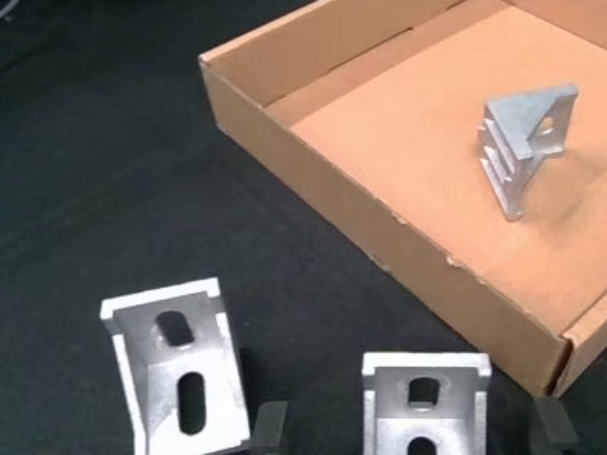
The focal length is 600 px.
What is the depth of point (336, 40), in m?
0.319
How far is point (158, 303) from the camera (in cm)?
18.1
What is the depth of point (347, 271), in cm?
23.8
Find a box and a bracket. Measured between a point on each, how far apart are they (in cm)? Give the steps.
Box: pixel (358, 95), depth ≈ 31.3 cm
Bracket: pixel (524, 128), depth ≈ 24.1 cm
Gap across the image ≈ 7.3 cm
Depth gap = 31.3 - 24.1 = 7.2 cm
Straight-line distance = √(gap across the image² + depth gap²) = √(7.3² + 7.2²) = 10.3 cm
